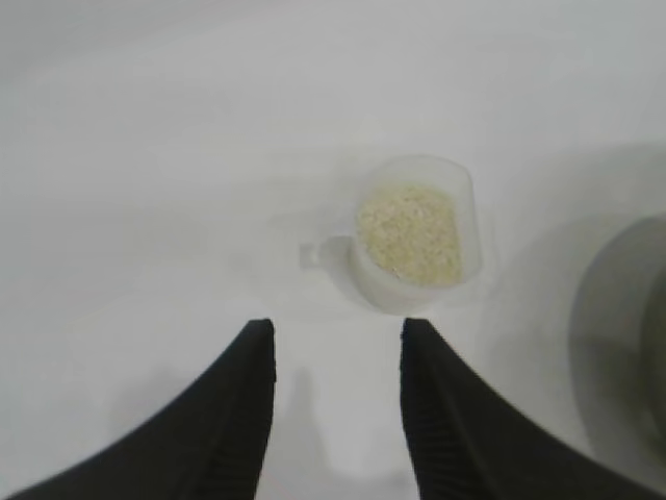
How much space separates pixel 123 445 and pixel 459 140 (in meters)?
0.34

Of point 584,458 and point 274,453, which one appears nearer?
point 584,458

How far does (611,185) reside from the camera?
36.2 cm

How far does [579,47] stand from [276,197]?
26.0 centimetres

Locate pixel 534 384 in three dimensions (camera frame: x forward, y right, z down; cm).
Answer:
(30.6, 11.0, 8.4)

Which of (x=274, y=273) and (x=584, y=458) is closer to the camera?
(x=584, y=458)

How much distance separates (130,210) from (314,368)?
0.507 feet

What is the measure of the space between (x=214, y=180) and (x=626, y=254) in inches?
10.57

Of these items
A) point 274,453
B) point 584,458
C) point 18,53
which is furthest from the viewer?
point 18,53

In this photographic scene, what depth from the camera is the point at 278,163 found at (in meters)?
0.36

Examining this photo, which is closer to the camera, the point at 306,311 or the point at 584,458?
the point at 584,458

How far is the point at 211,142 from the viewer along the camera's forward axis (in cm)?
36.9

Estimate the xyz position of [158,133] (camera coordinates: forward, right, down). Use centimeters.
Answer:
(36.9, -12.4, -7.0)

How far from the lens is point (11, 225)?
33.9cm

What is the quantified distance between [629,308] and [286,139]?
24.3 centimetres

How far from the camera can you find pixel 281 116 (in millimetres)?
380

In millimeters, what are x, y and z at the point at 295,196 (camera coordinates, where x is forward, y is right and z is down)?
(353, -29, -26)

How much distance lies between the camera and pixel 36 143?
1.196ft

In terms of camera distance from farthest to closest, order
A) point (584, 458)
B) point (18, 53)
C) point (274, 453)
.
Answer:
1. point (18, 53)
2. point (274, 453)
3. point (584, 458)

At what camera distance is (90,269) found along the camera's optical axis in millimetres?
327

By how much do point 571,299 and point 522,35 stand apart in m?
0.21

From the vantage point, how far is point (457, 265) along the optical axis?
0.941 ft

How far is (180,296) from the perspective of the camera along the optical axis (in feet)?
1.05
